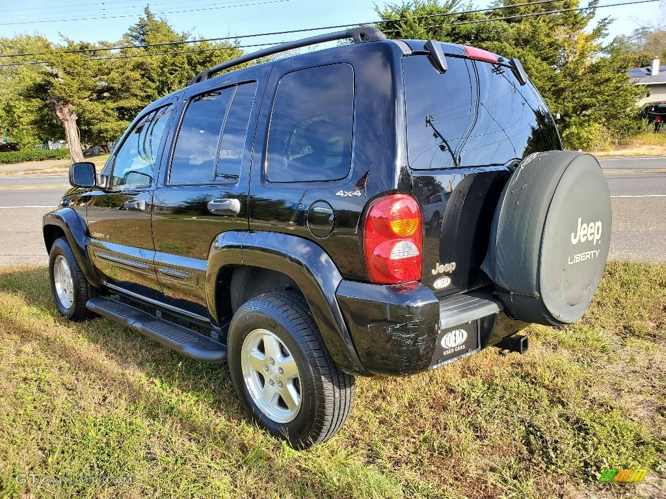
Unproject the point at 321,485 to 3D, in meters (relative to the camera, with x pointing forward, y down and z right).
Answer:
(2.17, 1.11, -0.05)

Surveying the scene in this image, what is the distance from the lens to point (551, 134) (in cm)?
289

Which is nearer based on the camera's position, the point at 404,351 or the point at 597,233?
the point at 404,351

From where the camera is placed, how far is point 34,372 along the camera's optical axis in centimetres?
334

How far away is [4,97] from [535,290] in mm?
56497

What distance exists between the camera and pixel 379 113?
2041mm

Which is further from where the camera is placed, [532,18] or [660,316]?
[532,18]

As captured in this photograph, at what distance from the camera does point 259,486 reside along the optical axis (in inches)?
86.2

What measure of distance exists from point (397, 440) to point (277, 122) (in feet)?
5.97

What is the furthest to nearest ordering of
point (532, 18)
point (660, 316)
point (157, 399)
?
point (532, 18), point (660, 316), point (157, 399)

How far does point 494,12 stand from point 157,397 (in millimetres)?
23247

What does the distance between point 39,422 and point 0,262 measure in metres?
5.26

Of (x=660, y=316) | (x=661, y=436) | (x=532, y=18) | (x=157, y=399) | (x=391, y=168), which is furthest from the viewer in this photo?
(x=532, y=18)

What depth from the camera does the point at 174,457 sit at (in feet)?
7.89

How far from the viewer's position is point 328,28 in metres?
17.8

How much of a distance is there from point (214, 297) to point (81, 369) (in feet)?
4.51

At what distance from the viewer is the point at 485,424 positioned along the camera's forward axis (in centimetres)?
255

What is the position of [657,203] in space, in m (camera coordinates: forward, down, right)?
(8.03, -0.79, 5.61)

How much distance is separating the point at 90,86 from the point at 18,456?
3228 centimetres

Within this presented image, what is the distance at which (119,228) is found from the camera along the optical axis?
365 cm

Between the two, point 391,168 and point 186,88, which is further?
point 186,88

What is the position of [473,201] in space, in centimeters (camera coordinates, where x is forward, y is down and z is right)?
(229, -24, 69)

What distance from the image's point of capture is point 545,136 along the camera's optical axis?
280 centimetres
